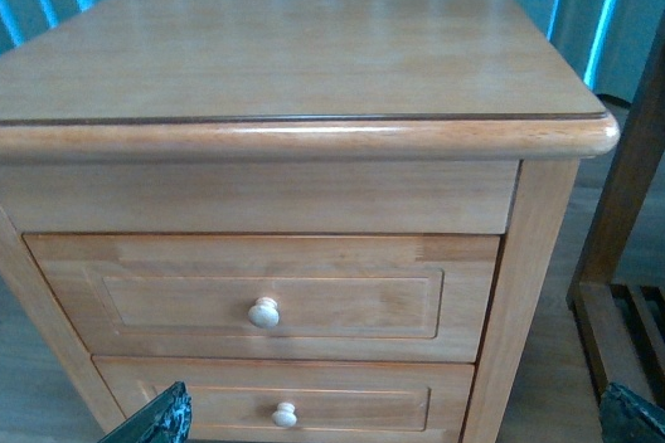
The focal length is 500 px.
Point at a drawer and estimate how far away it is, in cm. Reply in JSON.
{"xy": [389, 297], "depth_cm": 40.5}
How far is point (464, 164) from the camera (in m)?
0.318
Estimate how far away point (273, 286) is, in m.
0.406
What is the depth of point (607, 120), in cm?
30.0
